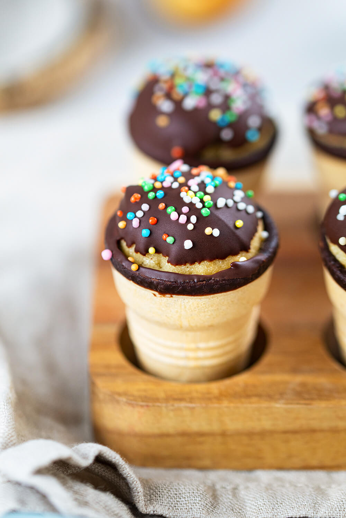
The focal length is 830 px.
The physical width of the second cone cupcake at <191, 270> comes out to 0.05 m.
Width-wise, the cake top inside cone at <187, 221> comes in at 0.05 m.
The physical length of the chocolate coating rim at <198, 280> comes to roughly 0.04 m.
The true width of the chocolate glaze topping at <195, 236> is 0.05 m.
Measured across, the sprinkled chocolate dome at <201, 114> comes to 0.05 m.
